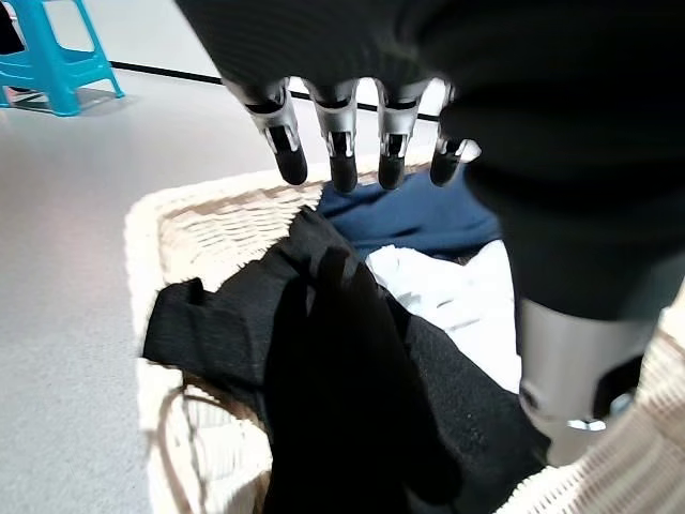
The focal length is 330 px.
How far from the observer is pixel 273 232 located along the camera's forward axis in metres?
0.30

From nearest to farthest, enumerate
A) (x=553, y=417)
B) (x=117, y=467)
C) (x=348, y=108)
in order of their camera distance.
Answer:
(x=553, y=417) → (x=348, y=108) → (x=117, y=467)

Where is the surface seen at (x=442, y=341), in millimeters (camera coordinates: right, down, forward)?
(51, 36, 186)

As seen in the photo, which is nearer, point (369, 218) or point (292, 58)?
point (292, 58)

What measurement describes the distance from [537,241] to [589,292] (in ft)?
0.04

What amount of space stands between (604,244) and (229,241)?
0.939 feet

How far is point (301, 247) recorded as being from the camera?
0.794 feet

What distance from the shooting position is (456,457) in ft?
0.49

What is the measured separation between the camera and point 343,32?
6.5cm

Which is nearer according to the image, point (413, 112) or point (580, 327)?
point (580, 327)

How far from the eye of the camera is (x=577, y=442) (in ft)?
0.29

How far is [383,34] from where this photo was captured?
6.2cm

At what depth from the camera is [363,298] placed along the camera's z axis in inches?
8.18

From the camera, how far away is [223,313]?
0.19 metres

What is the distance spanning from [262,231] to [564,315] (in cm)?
26.9

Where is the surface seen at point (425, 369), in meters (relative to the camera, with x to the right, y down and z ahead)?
(0.039, 0.049, 0.176)

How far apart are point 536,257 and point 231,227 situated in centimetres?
27.5

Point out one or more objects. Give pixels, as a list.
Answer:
- black garment [343,375]
